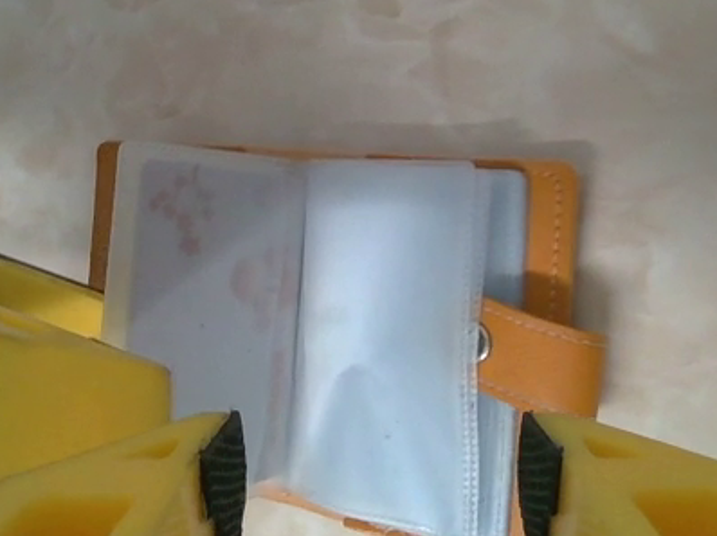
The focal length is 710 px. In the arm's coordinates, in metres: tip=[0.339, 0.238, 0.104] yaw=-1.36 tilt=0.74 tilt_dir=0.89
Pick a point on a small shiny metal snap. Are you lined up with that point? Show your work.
Small shiny metal snap: at (483, 344)
Going straight down, the gripper lands at: (547, 366)
Error right in the picture ≈ -0.015 m
Error up in the picture ≈ 0.004 m
Picture right, in the arm's axes = (cos(yaw), sin(yaw)) = (cos(-1.36), sin(-1.36)) = (0.209, -0.978)
Picture up, in the arm's axes = (-sin(yaw), cos(yaw)) = (0.978, 0.209)
Move = error right * picture right + error up * picture up = -0.015 * (0.209, -0.978) + 0.004 * (0.978, 0.209) = (0.001, 0.016) m
Goal = tip + move = (0.339, 0.238) + (0.001, 0.016) = (0.340, 0.254) m
Distance to move = sqrt(0.001^2 + 0.016^2) = 0.016 m
Lined up (within 0.02 m)? 0.016 < 0.02, so yes
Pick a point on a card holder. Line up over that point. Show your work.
Card holder: at (555, 225)
Going straight down, the gripper lands at: (547, 366)
Error right in the picture ≈ 0.000 m
Error up in the picture ≈ 0.032 m
Picture right, in the arm's axes = (cos(yaw), sin(yaw)) = (cos(-1.36), sin(-1.36)) = (0.209, -0.978)
Picture up, in the arm's axes = (-sin(yaw), cos(yaw)) = (0.978, 0.209)
Move = error right * picture right + error up * picture up = 0.000 * (0.209, -0.978) + 0.032 * (0.978, 0.209) = (0.031, 0.007) m
Goal = tip + move = (0.339, 0.238) + (0.031, 0.007) = (0.370, 0.245) m
Distance to move = sqrt(0.031^2 + 0.007^2) = 0.032 m
Lined up to begin with (within 0.02 m)? 0.032 >= 0.02, so no
